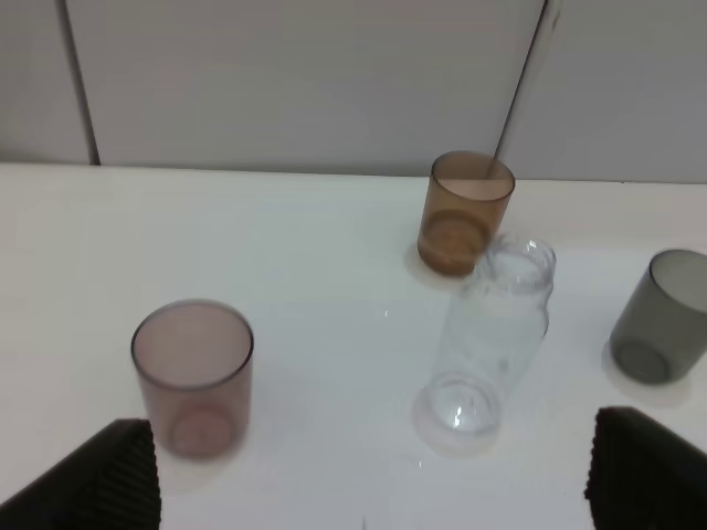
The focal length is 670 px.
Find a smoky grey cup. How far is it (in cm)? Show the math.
Pixel: (661, 316)
Edges: (658, 253), (658, 384)
Apparent span = 384 - 253 = 131 px
True span: about 9.9 cm
Depth = focal length * true span / apparent span = 670 * 9.9 / 131 = 50.6 cm
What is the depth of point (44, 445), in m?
0.436
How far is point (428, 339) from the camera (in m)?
0.538
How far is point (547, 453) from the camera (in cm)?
47.0
